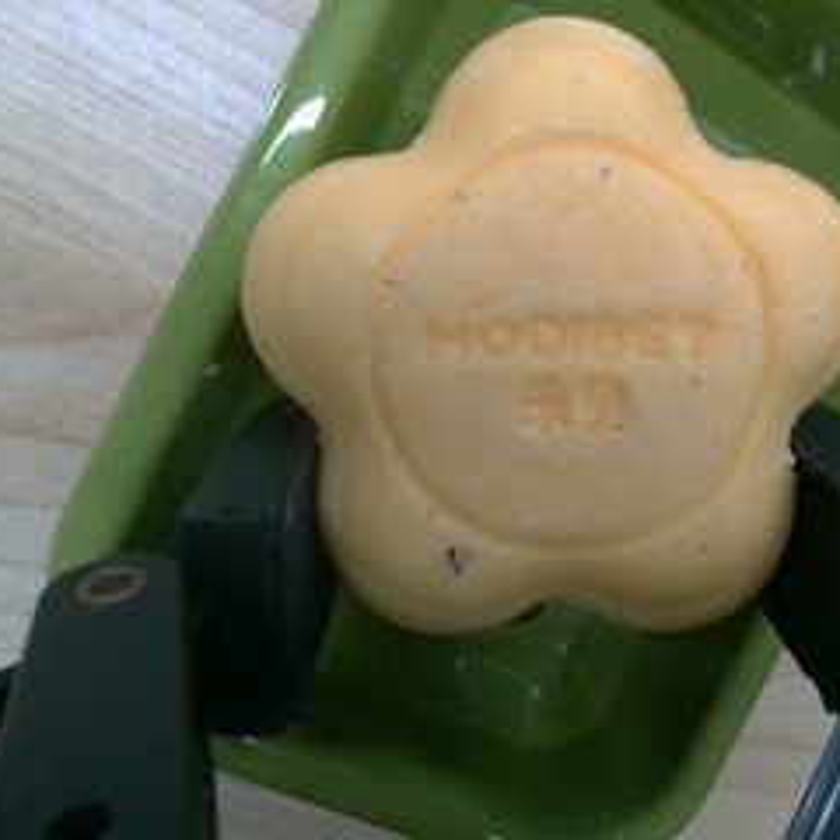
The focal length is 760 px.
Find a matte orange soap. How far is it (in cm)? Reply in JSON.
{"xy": [554, 292], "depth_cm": 6.8}
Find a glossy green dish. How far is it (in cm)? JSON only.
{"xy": [544, 726], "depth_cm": 12.5}
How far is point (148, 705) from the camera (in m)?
0.06
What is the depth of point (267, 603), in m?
0.07
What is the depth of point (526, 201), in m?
0.07
